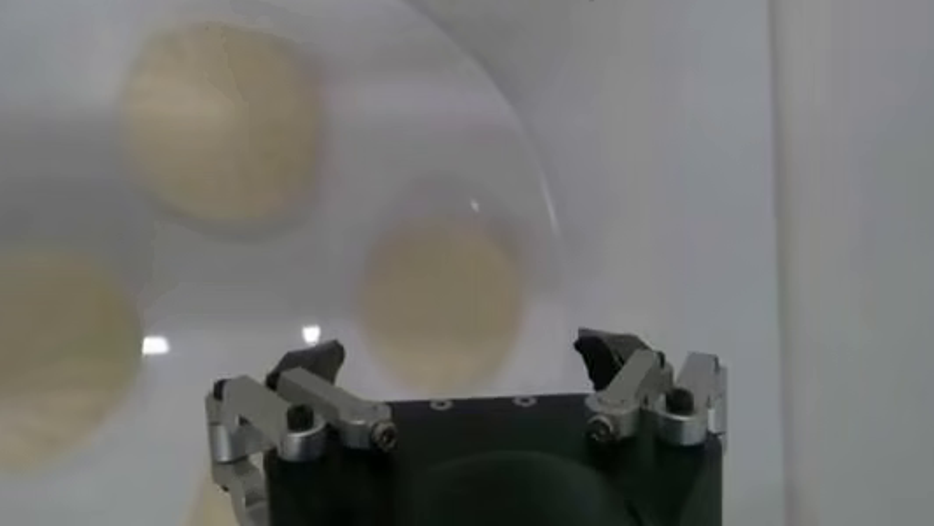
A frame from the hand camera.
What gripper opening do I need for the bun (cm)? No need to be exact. The real-world width of the bun is close to 9 cm.
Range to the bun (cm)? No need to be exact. The distance between the camera and the bun comes out to 29 cm.
